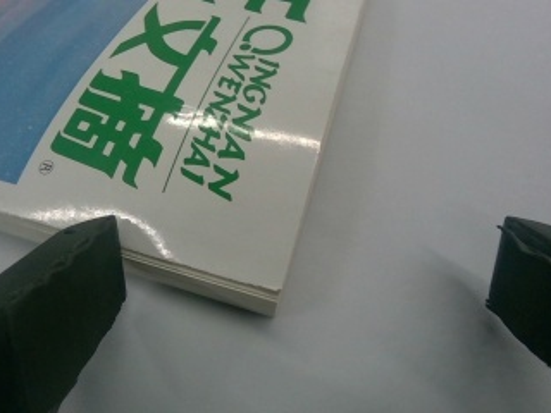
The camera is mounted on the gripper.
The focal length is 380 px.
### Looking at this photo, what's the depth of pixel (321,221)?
The range from the camera to pixel (321,221) is 11.3 centimeters.

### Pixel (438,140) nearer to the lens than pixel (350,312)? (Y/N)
N

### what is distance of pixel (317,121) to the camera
Pixel (317,121) lies at roughly 10.3 centimeters from the camera.

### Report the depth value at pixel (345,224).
The distance between the camera and pixel (345,224) comes out to 11.2 centimeters.

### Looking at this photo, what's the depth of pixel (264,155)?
From where the picture was taken, pixel (264,155) is about 9.8 centimeters away.

